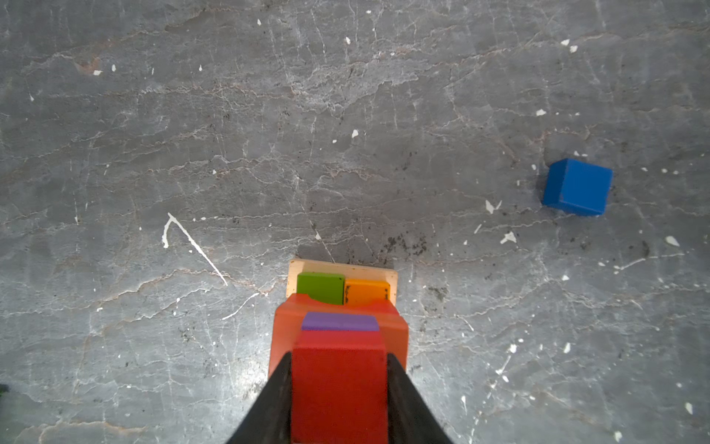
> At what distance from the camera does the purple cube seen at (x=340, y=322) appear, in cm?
10.1 centimetres.
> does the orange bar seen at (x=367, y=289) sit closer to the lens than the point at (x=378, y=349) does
No.
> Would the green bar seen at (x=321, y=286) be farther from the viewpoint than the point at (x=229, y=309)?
No.
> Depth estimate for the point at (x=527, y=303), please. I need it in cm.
17.6 centimetres.
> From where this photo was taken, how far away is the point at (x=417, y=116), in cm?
18.7 centimetres.
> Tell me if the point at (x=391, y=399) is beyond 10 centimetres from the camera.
No.
